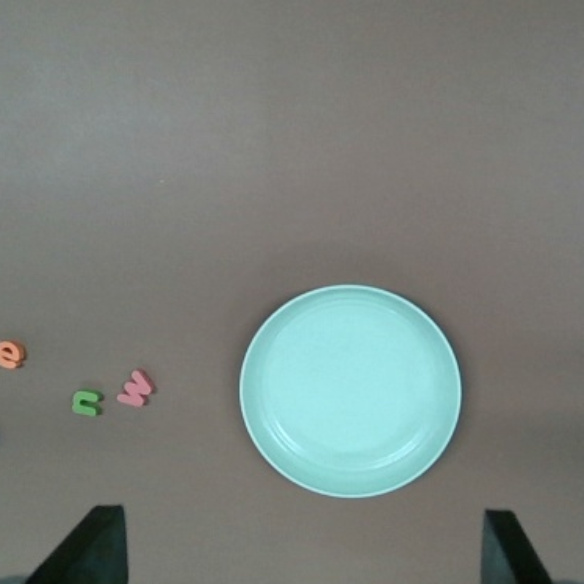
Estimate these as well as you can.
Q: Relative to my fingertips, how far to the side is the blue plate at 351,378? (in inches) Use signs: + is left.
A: -0.6
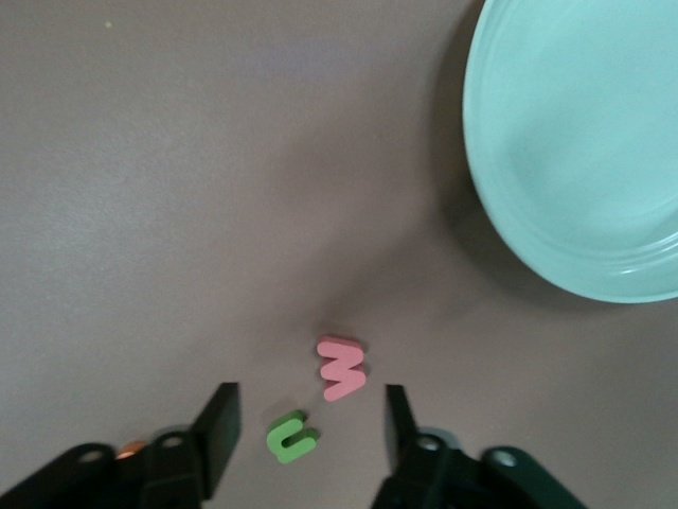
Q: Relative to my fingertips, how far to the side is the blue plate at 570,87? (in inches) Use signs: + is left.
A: -4.9
